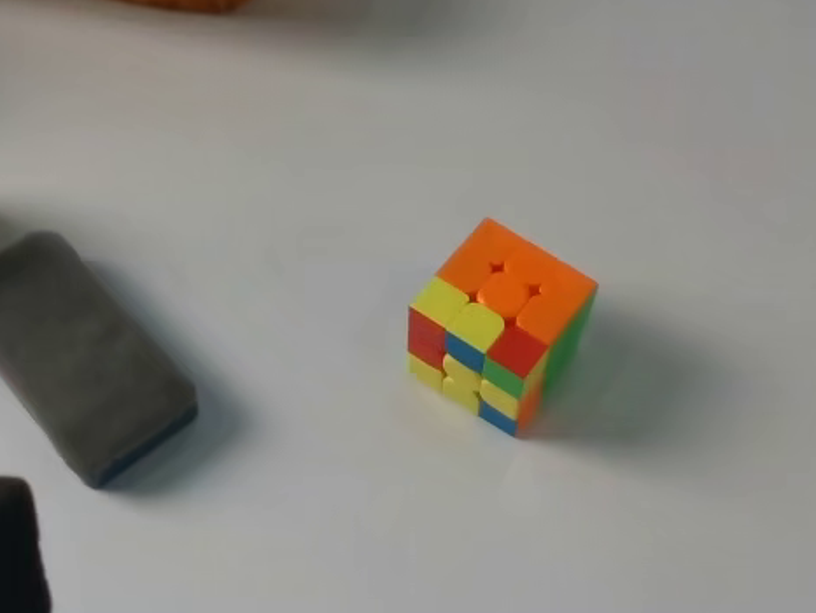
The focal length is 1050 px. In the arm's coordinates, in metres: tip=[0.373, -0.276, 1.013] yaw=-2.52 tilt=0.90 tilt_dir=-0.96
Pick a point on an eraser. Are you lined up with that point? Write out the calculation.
Eraser: pixel (76, 358)
Where the gripper would land if lowered straight down: below the picture
Offset right in the picture ~ -0.136 m
Offset up in the picture ~ 0.136 m
Picture right, in the arm's axes = (cos(yaw), sin(yaw)) = (cos(-2.52), sin(-2.52)) = (-0.813, -0.582)
Picture up, in the arm's axes = (-sin(yaw), cos(yaw)) = (0.582, -0.813)
Move = offset right * picture right + offset up * picture up = -0.136 * (-0.813, -0.582) + 0.136 * (0.582, -0.813) = (0.190, -0.031) m
New position = tip + move = (0.373, -0.276) + (0.190, -0.031) = (0.563, -0.307) m
Length of the move = sqrt(0.190**2 + (-0.031)**2) = 0.193 m
Lined up (within 0.02 m)? 0.193 >= 0.02, so no
